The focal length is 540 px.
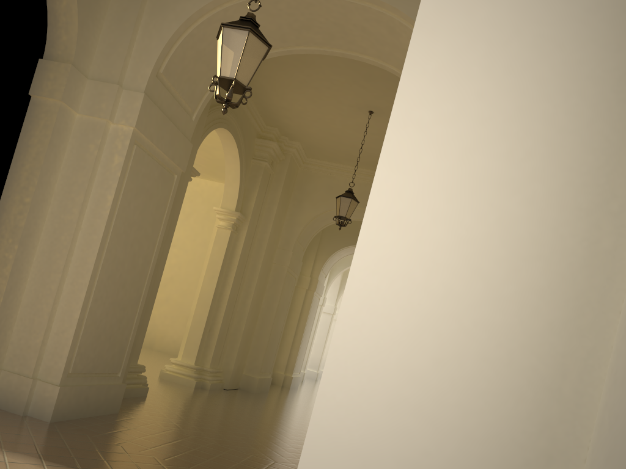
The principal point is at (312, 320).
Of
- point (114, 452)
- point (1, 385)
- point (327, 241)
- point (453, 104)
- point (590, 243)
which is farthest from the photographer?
point (327, 241)

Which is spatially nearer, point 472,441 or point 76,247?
point 472,441

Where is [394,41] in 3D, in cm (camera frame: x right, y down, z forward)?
(100, -342, 657)

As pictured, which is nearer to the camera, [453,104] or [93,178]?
[453,104]

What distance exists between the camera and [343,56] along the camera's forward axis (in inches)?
293

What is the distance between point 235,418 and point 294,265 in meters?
6.53

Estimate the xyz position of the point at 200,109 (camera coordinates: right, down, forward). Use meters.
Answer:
(-1.62, -3.02, 7.68)

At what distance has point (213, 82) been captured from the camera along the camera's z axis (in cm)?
435

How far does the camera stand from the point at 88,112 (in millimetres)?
6315

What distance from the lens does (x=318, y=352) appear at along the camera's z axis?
1103 inches

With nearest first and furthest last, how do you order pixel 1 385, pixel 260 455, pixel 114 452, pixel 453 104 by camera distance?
pixel 453 104 < pixel 114 452 < pixel 1 385 < pixel 260 455

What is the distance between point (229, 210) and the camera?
12.7 meters

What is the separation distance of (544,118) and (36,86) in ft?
21.5

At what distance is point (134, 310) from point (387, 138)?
22.2 ft

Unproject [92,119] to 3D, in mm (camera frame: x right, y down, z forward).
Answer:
(-2618, -2377, 6343)

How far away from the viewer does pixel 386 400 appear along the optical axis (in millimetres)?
1128

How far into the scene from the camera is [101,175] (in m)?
6.36

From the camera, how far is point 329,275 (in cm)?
2442

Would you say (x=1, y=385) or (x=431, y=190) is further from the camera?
(x=1, y=385)

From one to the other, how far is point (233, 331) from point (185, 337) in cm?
126

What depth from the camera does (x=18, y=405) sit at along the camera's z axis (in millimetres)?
6102

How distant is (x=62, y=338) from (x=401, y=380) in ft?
19.6

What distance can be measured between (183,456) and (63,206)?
3.25 meters
